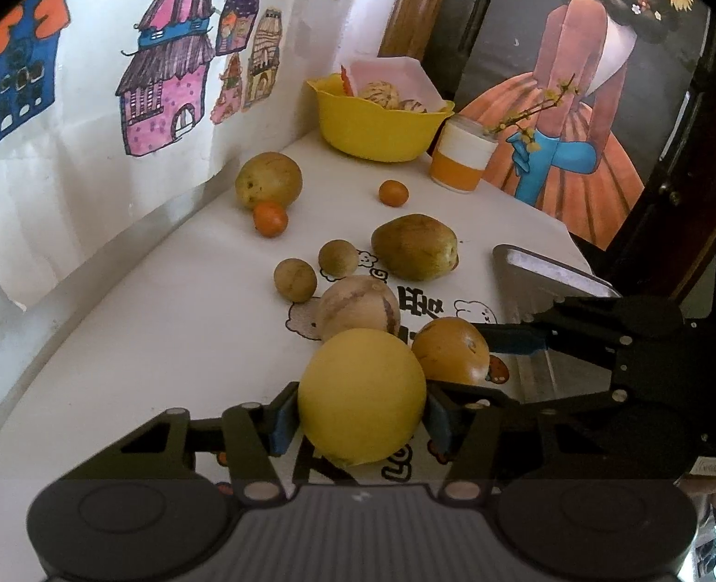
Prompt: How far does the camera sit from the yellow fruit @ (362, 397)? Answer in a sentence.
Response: The image puts the yellow fruit @ (362, 397) at a depth of 11.6 cm.

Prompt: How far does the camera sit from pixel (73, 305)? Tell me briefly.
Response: The image puts pixel (73, 305) at a depth of 14.8 cm.

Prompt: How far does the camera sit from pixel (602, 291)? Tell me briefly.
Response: The image puts pixel (602, 291) at a depth of 34.5 cm.

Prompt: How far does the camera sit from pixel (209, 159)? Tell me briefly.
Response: The image puts pixel (209, 159) at a depth of 23.3 cm.

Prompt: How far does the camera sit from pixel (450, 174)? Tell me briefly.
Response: The image puts pixel (450, 174) at a depth of 46.1 cm.

